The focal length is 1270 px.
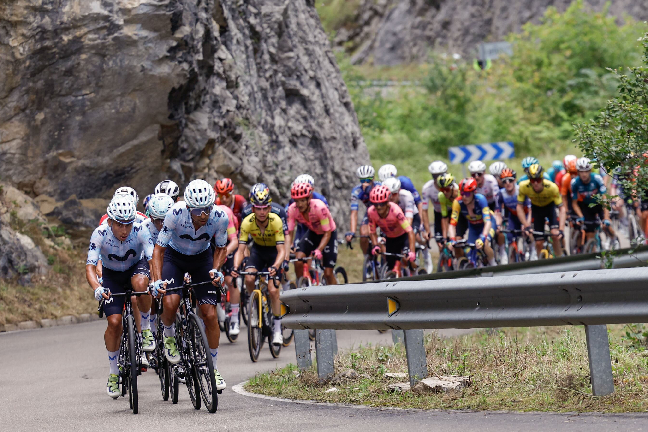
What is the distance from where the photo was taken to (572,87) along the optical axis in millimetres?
49868

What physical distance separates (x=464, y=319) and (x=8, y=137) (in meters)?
17.2

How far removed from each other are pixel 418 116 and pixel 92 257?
120ft

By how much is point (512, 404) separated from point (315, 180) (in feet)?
78.3

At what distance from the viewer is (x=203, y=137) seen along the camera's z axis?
27.2 meters

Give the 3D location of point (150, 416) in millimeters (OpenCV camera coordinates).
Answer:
(-1423, 1650, 10589)

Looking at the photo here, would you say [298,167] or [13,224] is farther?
[298,167]

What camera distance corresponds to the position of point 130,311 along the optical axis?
1146 centimetres

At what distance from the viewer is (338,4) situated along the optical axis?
6511cm

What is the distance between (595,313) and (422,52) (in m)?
53.2

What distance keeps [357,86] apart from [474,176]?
90.4ft

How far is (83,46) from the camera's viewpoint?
25232 mm

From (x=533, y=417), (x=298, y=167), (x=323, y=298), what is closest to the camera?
(x=533, y=417)

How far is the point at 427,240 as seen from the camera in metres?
20.7

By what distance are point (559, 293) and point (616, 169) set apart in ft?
16.1

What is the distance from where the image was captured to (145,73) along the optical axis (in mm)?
25565

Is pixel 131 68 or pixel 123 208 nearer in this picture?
pixel 123 208

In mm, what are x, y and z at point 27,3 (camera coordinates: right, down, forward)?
(-5687, -4086, 24935)

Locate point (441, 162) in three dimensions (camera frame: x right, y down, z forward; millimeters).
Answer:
(2015, -922, 21685)

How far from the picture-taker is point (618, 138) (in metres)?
13.1

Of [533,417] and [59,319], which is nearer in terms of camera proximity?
[533,417]

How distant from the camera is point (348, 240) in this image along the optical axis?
1791 centimetres

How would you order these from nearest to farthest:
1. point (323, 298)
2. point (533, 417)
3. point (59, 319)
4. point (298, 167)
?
point (533, 417) → point (323, 298) → point (59, 319) → point (298, 167)
